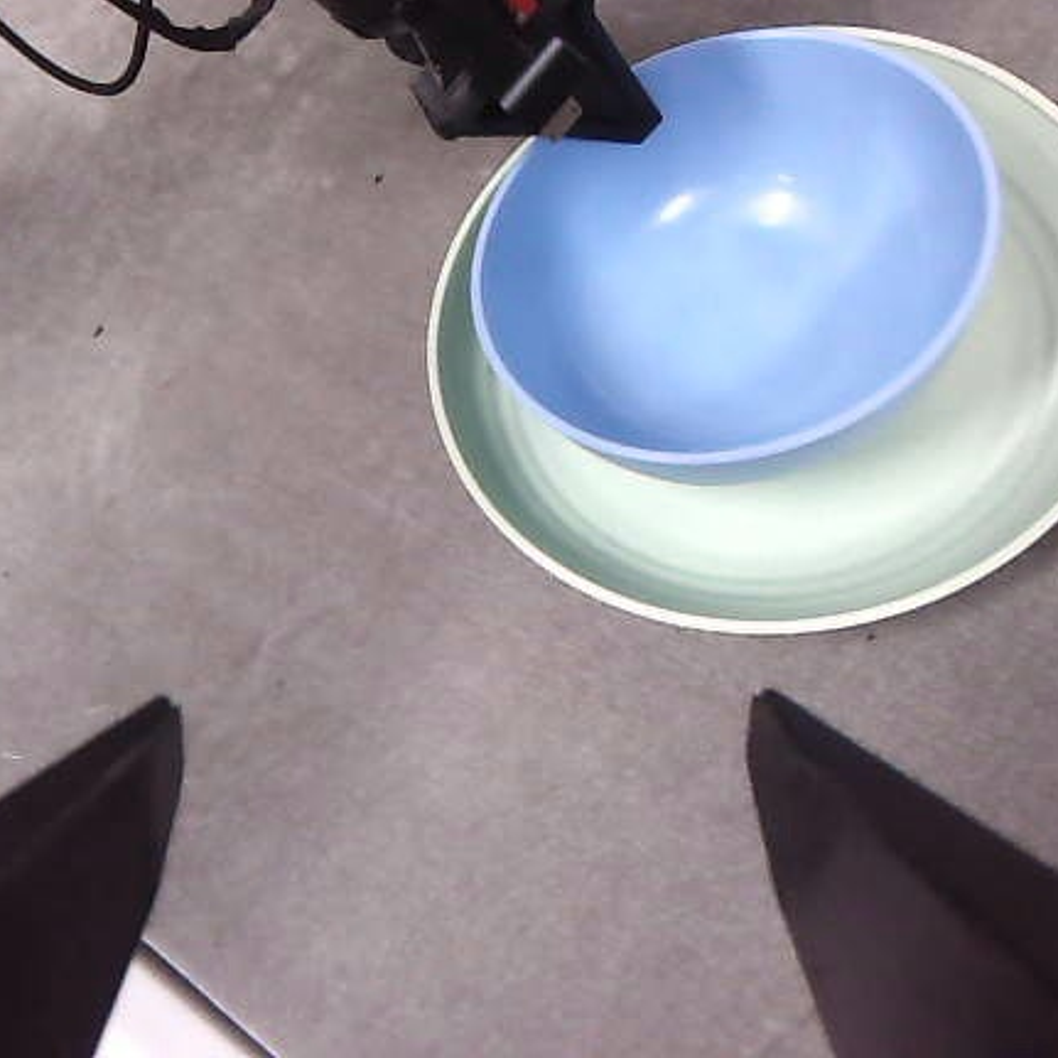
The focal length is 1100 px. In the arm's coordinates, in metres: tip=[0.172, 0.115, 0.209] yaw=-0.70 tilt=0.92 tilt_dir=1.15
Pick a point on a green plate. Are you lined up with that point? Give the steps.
Green plate: pixel (948, 487)
Going straight down, the gripper lands at: (711, 926)
Error right in the image ≈ 0.075 m
Error up in the image ≈ 0.111 m
Image right, in the arm's axes = (cos(yaw), sin(yaw)) = (cos(-0.70), sin(-0.70)) = (0.765, -0.644)
Image up, in the arm's axes = (-sin(yaw), cos(yaw)) = (0.644, 0.765)
Move = error right * image right + error up * image up = 0.075 * (0.765, -0.644) + 0.111 * (0.644, 0.765) = (0.129, 0.037) m
Goal = tip + move = (0.172, 0.115) + (0.129, 0.037) = (0.301, 0.152) m
Distance to move = sqrt(0.129^2 + 0.037^2) = 0.134 m
Lined up (within 0.02 m)? 0.134 >= 0.02, so no
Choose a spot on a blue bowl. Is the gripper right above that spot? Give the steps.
Blue bowl: pixel (708, 295)
Going straight down, the gripper lands at: (711, 926)
Error right in the image ≈ 0.018 m
Error up in the image ≈ 0.185 m
Image right, in the arm's axes = (cos(yaw), sin(yaw)) = (cos(-0.70), sin(-0.70)) = (0.765, -0.644)
Image up, in the arm's axes = (-sin(yaw), cos(yaw)) = (0.644, 0.765)
Move = error right * image right + error up * image up = 0.018 * (0.765, -0.644) + 0.185 * (0.644, 0.765) = (0.133, 0.130) m
Goal = tip + move = (0.172, 0.115) + (0.133, 0.130) = (0.305, 0.245) m
Distance to move = sqrt(0.133^2 + 0.130^2) = 0.186 m
Lined up (within 0.02 m)? 0.186 >= 0.02, so no
